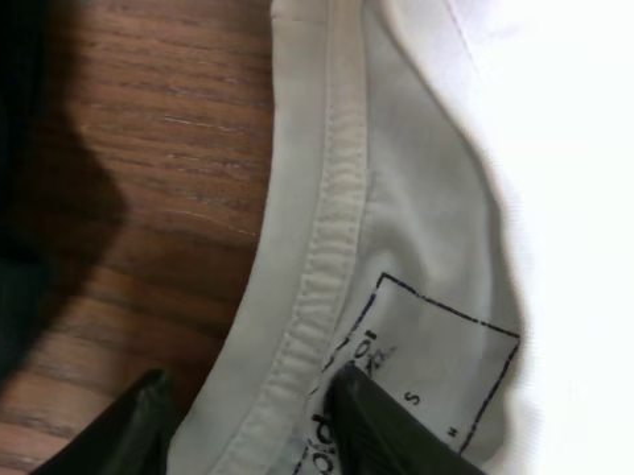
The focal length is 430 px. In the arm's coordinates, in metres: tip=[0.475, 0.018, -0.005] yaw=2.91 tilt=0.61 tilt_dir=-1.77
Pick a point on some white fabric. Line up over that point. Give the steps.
White fabric: at (468, 202)
Going straight down, the gripper lands at: (249, 389)
Gap right in the image ≈ 0.050 m
Gap up in the image ≈ 0.043 m
Image right, in the arm's axes = (cos(yaw), sin(yaw)) = (cos(2.91), sin(2.91)) = (-0.973, 0.230)
Image up, in the arm's axes = (-sin(yaw), cos(yaw)) = (-0.230, -0.973)
Move = gap right * image right + gap up * image up = 0.050 * (-0.973, 0.230) + 0.043 * (-0.230, -0.973) = (-0.059, -0.030) m
Goal = tip + move = (0.475, 0.018) + (-0.059, -0.030) = (0.416, -0.012) m
Length of the move = sqrt((-0.059)^2 + (-0.030)^2) = 0.066 m
Lined up to begin with (within 0.02 m)? 0.066 >= 0.02, so no
